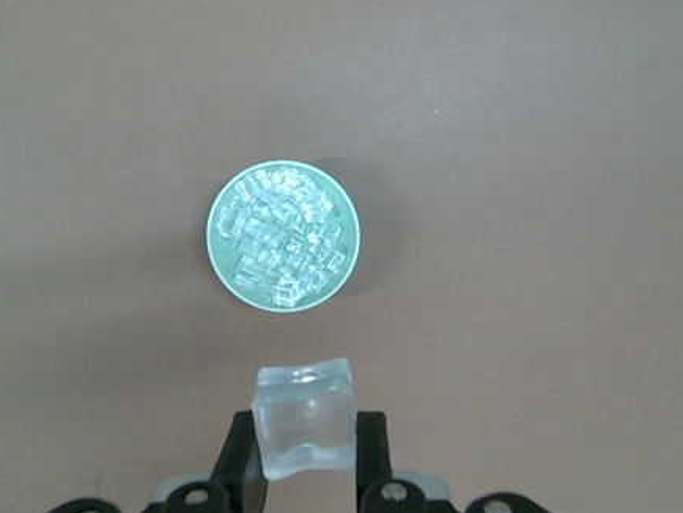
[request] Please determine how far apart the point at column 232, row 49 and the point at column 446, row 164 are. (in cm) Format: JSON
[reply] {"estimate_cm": 22.7}
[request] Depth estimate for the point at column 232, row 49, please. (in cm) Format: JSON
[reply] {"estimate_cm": 55.6}
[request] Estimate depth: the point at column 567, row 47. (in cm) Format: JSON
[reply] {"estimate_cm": 55.7}
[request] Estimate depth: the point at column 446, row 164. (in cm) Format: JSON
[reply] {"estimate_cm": 57.6}
